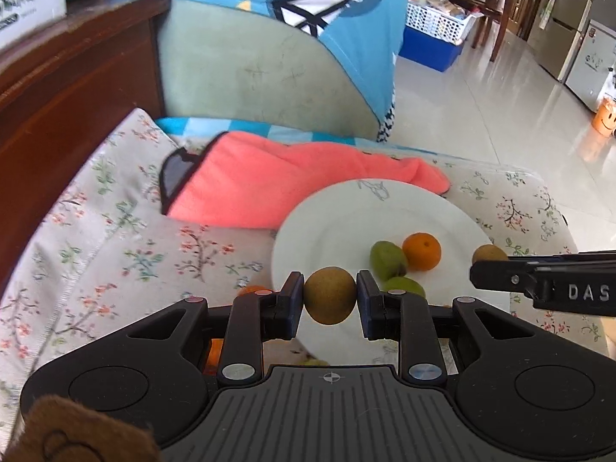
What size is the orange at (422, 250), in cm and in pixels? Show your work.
True size ≈ 3.2 cm
Edges: (416, 233), (429, 269)
Size in the image = √((429 - 416)² + (269 - 233)²) = 38 px
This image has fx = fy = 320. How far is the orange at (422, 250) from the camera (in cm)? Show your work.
Distance = focal length × true size / size in the image = 320 × 3.2 / 38 = 26.9 cm
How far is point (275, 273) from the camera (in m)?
0.232
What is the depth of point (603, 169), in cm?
131.7
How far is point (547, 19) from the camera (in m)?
2.430
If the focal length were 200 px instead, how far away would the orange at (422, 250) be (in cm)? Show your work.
Distance = focal length × true size / size in the image = 200 × 3.2 / 38 = 16.8 cm
